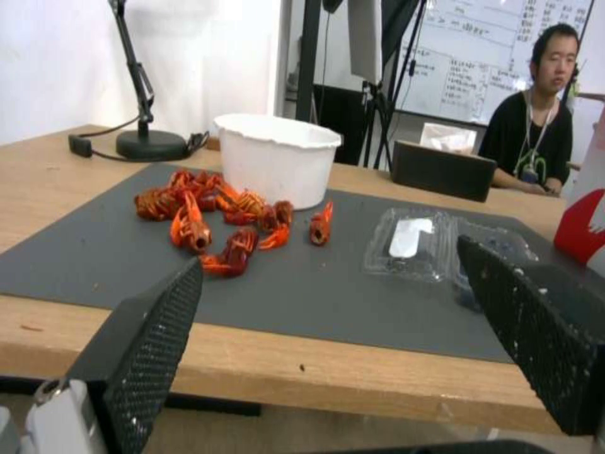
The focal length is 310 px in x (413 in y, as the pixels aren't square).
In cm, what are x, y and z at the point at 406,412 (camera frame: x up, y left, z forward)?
(-11.1, -8.5, 24.9)

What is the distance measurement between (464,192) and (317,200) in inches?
16.35

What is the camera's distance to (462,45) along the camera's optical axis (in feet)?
7.757

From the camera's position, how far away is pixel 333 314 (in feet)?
1.018

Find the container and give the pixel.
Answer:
[498,242]

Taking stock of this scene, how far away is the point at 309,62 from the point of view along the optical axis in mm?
914

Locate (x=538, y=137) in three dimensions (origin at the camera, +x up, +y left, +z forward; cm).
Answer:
(41.0, -139.3, 179.5)

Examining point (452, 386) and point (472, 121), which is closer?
point (452, 386)

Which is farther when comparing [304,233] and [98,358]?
[304,233]

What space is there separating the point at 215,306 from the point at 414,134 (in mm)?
2645

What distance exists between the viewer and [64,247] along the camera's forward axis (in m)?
0.338

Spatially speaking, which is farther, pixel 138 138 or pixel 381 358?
pixel 138 138

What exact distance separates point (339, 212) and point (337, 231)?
0.074 metres

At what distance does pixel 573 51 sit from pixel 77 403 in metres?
2.251

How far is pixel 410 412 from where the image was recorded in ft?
0.817

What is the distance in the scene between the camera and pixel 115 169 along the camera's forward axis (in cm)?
56.7

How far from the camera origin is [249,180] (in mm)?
489

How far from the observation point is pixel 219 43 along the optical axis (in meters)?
0.743

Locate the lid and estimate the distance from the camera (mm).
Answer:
(409, 242), 409 mm
